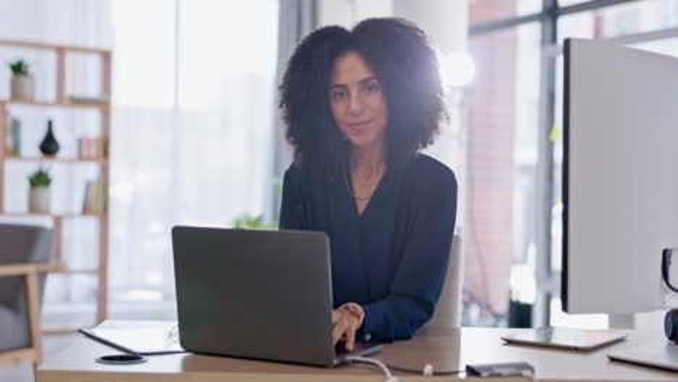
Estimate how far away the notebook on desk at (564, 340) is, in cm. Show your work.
Edges: (505, 335), (618, 342)
Actual size ≈ 21.1 cm
Size in the image = √((618 − 505)² + (342 − 335)²) = 113 px
Focal length ≈ 850 px
Distance from the camera = focal length × actual size / size in the image = 850 × 21.1 / 113 = 158.7 cm
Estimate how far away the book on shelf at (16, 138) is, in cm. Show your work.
Edges: (16, 117), (15, 154)
Actual size ≈ 21.5 cm
Size in the image = √((16 − 15)² + (154 − 117)²) = 37 px
Distance from the camera = focal length × actual size / size in the image = 850 × 21.5 / 37 = 493.9 cm
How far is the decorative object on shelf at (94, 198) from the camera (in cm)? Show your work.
Edges: (95, 179), (92, 214)
Actual size ≈ 21.1 cm
Size in the image = √((95 − 92)² + (214 − 179)²) = 35 px
Distance from the camera = focal length × actual size / size in the image = 850 × 21.1 / 35 = 512.4 cm
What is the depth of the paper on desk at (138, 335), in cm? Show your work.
Edges: (79, 332), (179, 333)
Actual size ≈ 18.2 cm
Size in the image = √((179 − 79)² + (333 − 332)²) = 100 px
Distance from the camera = focal length × actual size / size in the image = 850 × 18.2 / 100 = 154.7 cm
